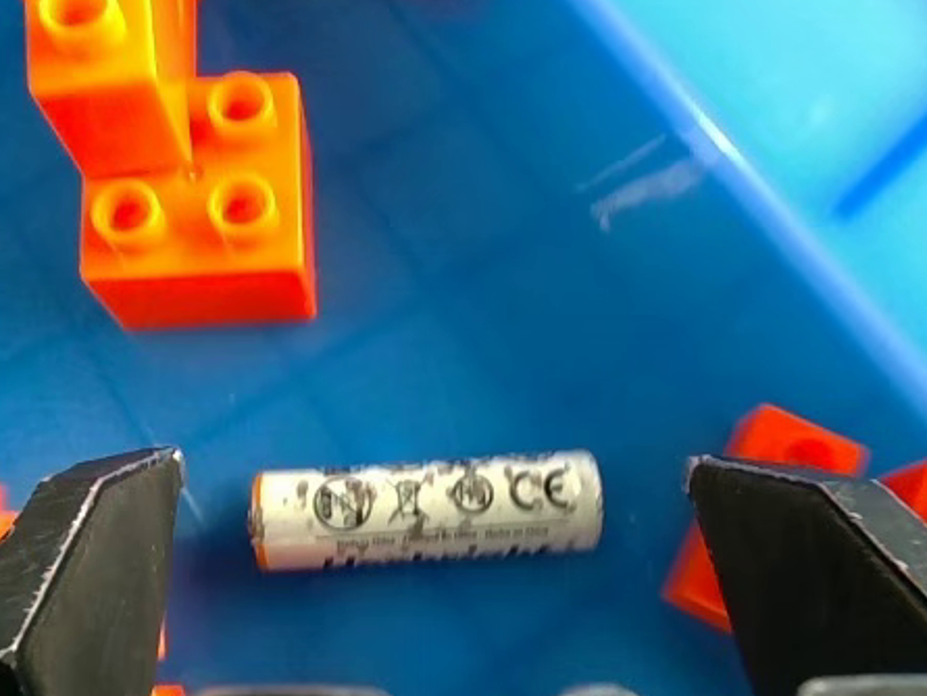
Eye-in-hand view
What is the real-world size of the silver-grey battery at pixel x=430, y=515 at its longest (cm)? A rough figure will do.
5 cm.
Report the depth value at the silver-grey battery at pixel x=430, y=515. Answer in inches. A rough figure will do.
4 in.
